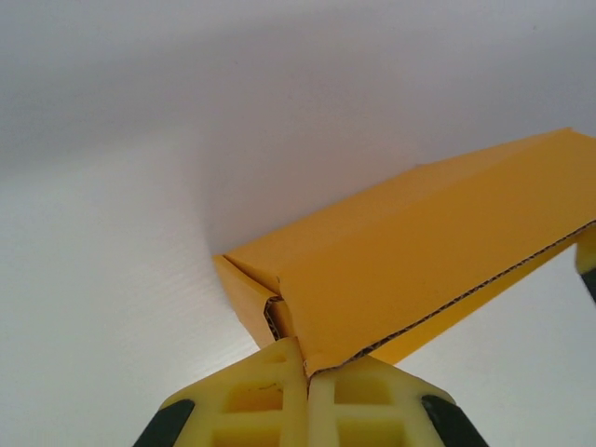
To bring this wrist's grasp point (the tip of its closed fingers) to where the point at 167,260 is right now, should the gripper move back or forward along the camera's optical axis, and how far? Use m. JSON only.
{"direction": "forward", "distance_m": 0.104}

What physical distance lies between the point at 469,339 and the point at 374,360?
235 mm

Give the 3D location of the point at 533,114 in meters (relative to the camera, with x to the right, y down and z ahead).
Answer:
(0.185, -0.085, 0.281)

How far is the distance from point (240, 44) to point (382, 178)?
118 millimetres

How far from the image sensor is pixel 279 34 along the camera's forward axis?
0.689 feet

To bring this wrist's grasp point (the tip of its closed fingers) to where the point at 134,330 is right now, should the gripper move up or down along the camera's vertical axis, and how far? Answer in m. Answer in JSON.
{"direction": "down", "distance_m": 0.022}

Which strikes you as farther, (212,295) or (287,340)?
(212,295)

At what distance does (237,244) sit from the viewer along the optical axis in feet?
0.688

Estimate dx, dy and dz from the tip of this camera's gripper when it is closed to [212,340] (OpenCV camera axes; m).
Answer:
(-0.049, 0.032, 0.115)

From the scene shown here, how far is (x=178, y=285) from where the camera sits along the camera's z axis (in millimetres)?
200

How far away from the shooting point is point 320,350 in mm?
76

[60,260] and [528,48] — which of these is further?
[528,48]

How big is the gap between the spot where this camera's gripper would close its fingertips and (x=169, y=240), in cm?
12.8

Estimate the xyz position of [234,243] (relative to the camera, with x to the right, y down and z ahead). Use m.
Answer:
(-0.035, 0.011, 0.209)

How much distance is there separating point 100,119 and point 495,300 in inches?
11.52

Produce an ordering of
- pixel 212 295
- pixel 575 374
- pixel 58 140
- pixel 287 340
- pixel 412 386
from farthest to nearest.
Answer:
pixel 575 374 > pixel 212 295 > pixel 58 140 > pixel 287 340 > pixel 412 386

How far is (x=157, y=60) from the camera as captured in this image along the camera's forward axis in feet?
0.620

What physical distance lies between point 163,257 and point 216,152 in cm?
6.4

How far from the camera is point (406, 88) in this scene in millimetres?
241

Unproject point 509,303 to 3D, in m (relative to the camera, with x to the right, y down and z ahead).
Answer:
(0.169, 0.062, 0.284)

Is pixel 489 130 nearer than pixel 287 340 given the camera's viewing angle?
No

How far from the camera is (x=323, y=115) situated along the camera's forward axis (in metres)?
0.223

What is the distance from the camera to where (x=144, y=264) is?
193 millimetres

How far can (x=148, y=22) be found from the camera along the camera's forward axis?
18.6cm

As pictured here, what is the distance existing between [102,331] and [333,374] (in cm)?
16.1

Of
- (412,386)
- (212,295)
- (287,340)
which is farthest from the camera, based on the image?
(212,295)

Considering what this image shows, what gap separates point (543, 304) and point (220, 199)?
27.5 centimetres
